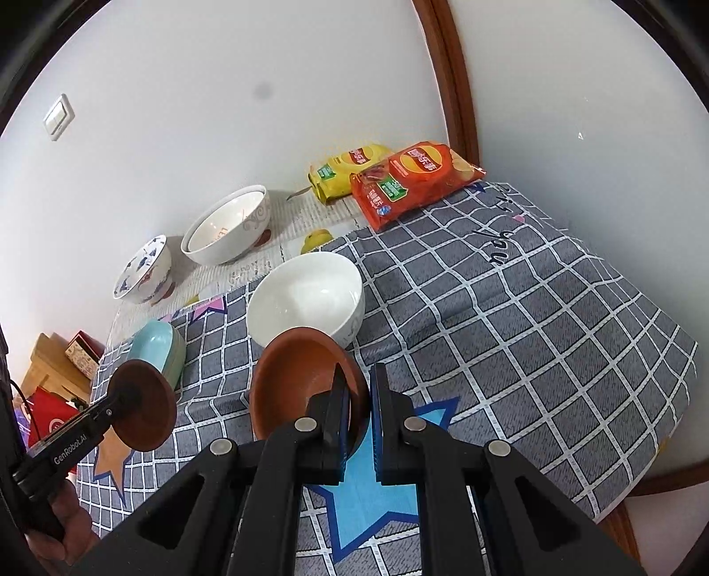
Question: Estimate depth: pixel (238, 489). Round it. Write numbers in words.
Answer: Six centimetres

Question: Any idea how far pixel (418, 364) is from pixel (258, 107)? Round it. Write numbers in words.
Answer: Fifty-three centimetres

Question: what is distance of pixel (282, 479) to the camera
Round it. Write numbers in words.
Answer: Five centimetres

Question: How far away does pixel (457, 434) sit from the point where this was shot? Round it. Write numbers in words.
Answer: Nineteen centimetres

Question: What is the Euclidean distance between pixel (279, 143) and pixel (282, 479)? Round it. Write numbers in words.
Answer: Fifty-eight centimetres

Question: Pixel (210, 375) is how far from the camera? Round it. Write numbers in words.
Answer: Thirty-one centimetres

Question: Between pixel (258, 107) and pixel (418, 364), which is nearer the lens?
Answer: Pixel (418, 364)

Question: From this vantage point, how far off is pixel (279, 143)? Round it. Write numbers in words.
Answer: Forty-eight centimetres

